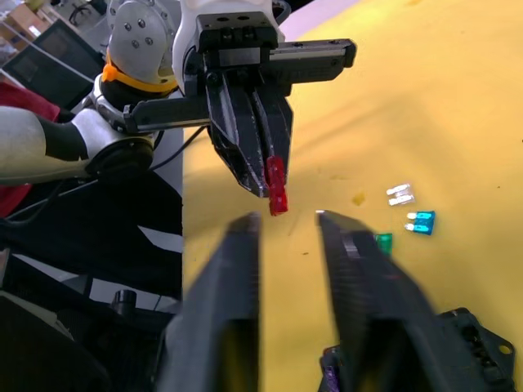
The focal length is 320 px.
Prompt: To grab the pale grey fuse @ (400, 195) from the side while staying clear of the red fuse @ (277, 184), approach from its right or left side, camera's view?
Response: right

Prompt: If the teal fuse @ (422, 223) had been mistakenly moved to exactly where the red fuse @ (277, 184) is, which way would it need to go back in the image, right or left?
Response: right

Prompt: When adding a border on one side to centre the teal fuse @ (422, 223), which side gets the border, right or left?
Response: right

